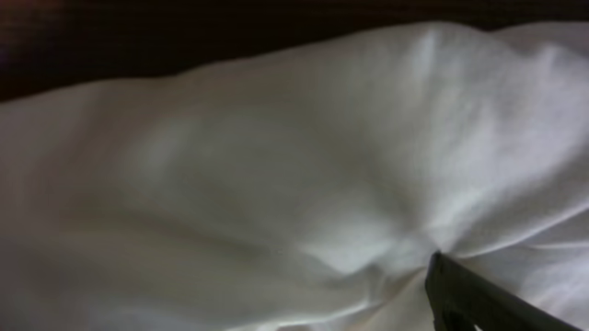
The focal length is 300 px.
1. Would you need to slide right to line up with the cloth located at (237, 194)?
No
